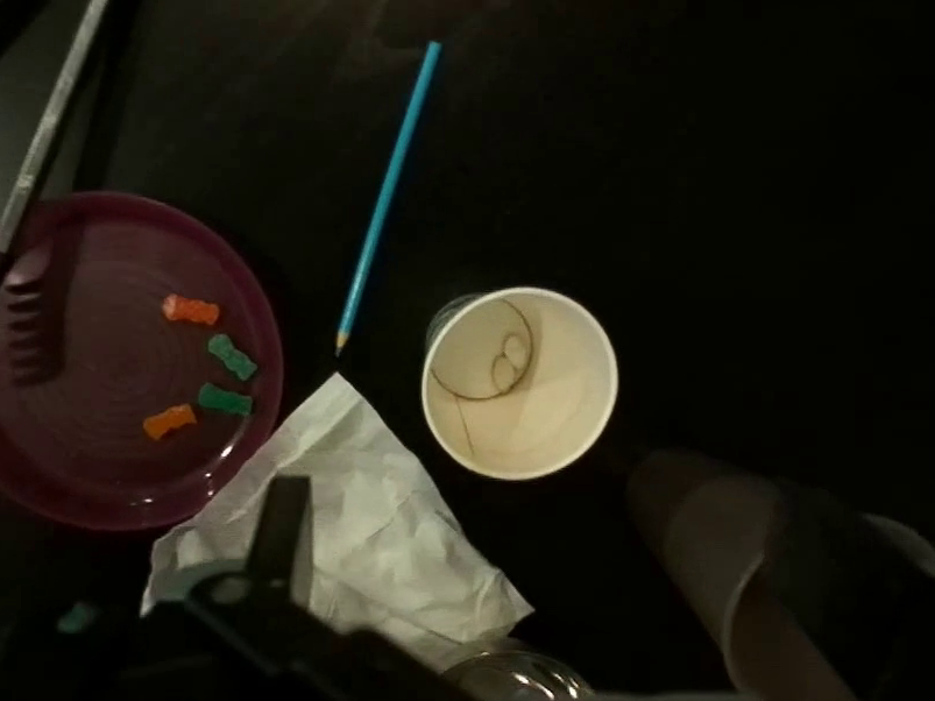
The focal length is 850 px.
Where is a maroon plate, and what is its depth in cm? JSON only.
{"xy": [47, 429], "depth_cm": 48.6}
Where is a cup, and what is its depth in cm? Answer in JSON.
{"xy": [523, 362], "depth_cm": 48.9}
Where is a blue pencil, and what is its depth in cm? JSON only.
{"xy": [434, 48], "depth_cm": 45.1}
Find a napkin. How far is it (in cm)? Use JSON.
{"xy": [409, 583], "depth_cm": 50.9}
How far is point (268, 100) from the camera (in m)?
0.455
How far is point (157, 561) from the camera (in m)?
0.496
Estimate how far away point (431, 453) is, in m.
0.507
